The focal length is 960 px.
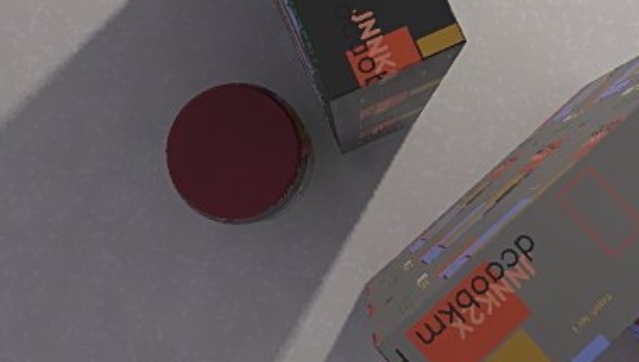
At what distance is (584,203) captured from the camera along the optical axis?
1.086 feet

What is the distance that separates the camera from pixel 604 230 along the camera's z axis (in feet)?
1.085

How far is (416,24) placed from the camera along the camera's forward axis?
326 mm

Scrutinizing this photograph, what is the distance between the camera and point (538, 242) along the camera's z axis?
1.087 ft

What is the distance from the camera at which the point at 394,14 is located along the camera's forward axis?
1.071 feet

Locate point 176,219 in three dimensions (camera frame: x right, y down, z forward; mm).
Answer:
(-92, 24, 631)

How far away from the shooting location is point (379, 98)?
386 millimetres

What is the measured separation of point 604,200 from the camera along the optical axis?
0.331 metres

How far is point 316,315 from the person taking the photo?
2.052ft

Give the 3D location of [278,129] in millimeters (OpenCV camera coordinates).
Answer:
(-23, -29, 528)
